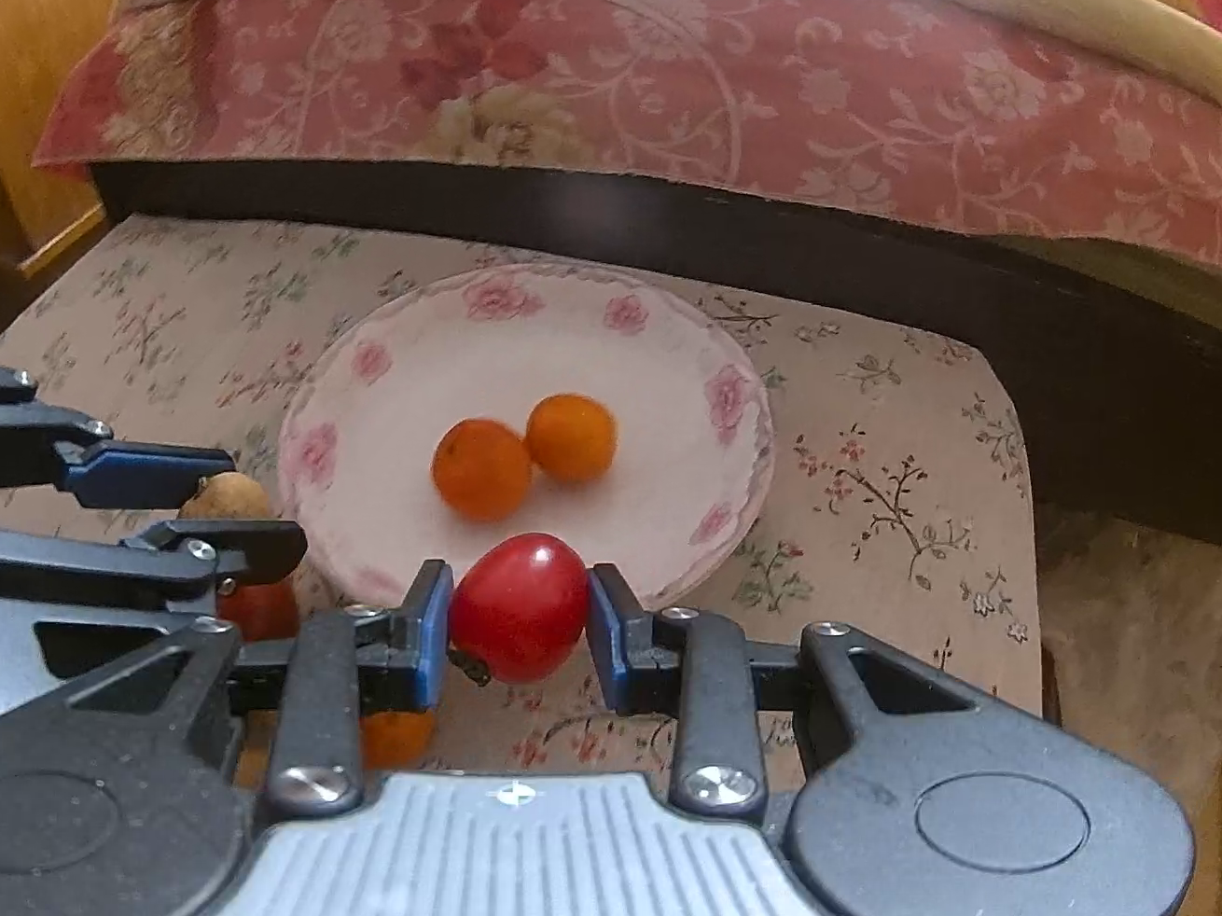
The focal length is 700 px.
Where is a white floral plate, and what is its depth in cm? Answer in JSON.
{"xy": [479, 344], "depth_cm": 31.4}
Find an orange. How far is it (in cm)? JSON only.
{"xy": [572, 432], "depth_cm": 24.5}
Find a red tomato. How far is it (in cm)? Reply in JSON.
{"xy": [520, 605], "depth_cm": 13.1}
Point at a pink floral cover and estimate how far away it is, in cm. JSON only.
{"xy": [758, 75], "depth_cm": 27.8}
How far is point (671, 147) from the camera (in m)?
0.309
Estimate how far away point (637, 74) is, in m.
0.298
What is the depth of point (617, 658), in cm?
10.1
